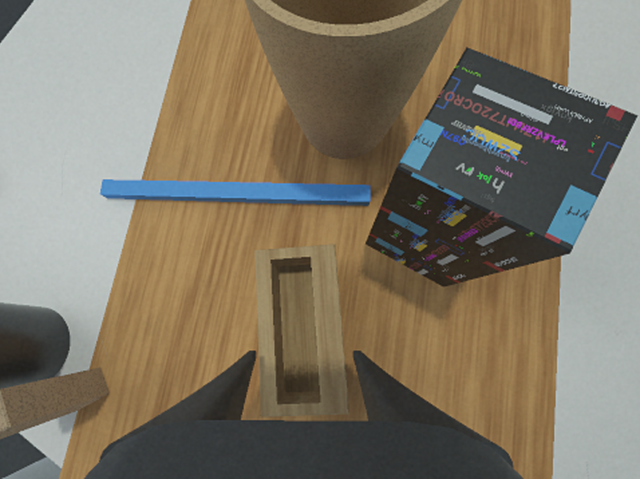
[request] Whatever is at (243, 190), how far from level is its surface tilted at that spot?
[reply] 2°
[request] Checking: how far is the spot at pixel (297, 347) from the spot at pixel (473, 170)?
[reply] 12.7 cm
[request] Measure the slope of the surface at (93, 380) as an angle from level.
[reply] 90°
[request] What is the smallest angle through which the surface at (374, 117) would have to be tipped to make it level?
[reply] 83°
